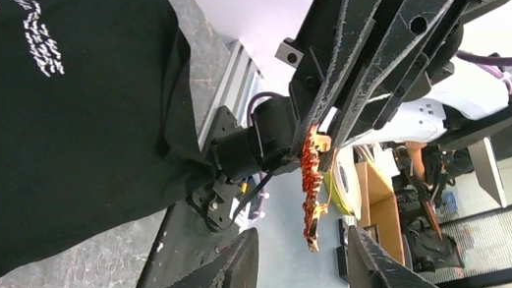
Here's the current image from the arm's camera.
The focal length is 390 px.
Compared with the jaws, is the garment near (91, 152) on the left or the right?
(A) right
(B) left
B
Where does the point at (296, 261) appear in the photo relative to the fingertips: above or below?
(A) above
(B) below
B
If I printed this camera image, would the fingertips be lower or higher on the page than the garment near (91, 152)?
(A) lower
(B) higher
A
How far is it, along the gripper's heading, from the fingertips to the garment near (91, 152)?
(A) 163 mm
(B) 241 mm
A
